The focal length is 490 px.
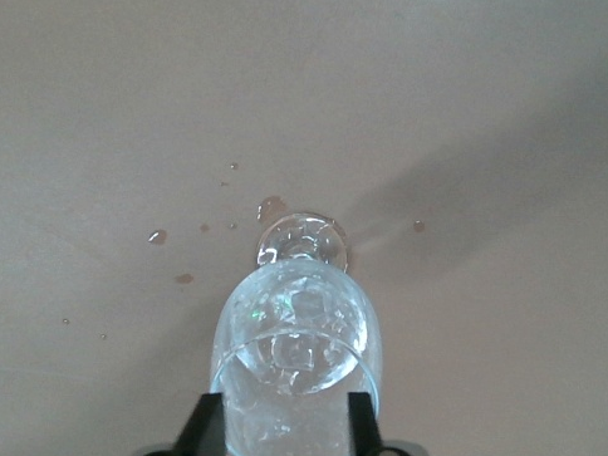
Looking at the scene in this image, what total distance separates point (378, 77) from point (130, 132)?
0.180 meters

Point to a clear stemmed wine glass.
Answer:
(294, 371)

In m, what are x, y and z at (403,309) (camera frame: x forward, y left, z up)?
(0.377, -0.078, -0.064)

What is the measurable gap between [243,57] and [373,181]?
0.126 m

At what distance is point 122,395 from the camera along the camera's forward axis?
397 mm

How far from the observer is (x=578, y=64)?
1.094 ft

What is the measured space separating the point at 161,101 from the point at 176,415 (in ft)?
0.822

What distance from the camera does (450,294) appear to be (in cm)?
37.3

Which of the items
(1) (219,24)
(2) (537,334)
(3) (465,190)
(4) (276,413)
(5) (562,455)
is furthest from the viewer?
(5) (562,455)

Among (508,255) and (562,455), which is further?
(562,455)

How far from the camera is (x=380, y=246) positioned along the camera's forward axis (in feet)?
1.199

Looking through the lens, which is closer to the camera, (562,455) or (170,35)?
(170,35)

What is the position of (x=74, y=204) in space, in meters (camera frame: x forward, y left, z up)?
(0.362, 0.169, 0.017)

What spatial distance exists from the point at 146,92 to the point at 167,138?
1.35 inches

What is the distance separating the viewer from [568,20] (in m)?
0.327

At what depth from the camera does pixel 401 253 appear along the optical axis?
36.6 cm

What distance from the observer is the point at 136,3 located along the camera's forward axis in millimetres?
331

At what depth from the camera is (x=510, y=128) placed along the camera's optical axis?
1.128 feet
